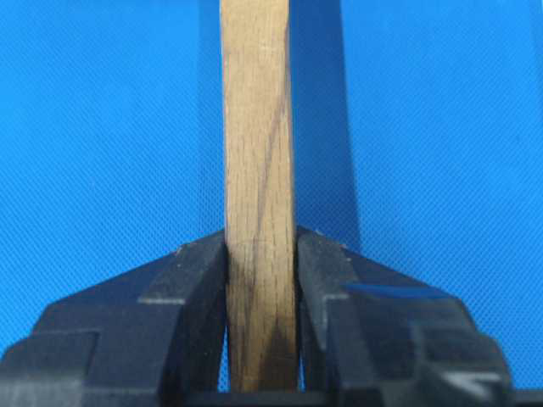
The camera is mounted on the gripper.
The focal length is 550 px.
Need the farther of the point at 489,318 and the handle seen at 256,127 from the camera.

the point at 489,318

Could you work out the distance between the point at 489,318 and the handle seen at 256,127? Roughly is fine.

9 cm

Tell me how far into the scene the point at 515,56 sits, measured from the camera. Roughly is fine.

19 cm

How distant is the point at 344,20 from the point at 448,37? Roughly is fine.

4 cm

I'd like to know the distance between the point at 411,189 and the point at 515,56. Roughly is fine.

6 cm

